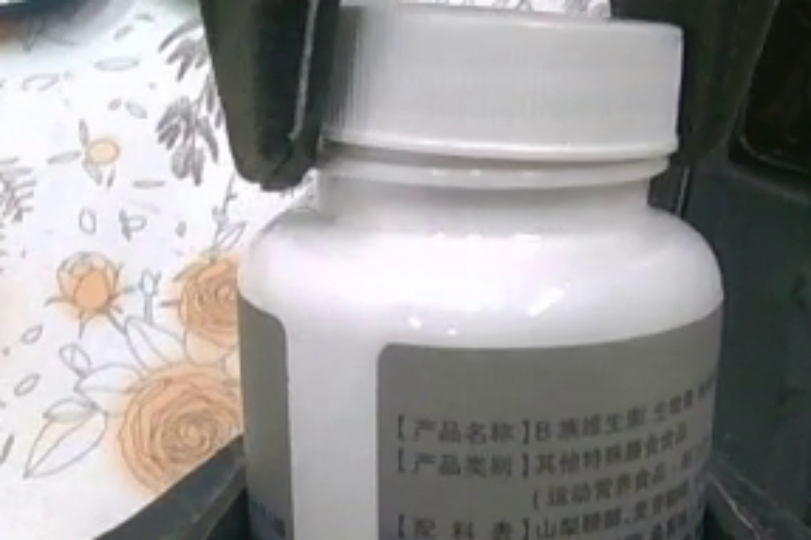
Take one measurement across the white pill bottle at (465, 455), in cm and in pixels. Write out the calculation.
True size ~ 4.5 cm
Opposite edges: (248, 438), (704, 474)
Apparent size = sqrt((704 - 248)**2 + (474 - 438)**2) = 457 px
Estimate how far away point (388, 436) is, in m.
0.097
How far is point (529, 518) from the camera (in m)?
0.099
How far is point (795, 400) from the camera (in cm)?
34.5
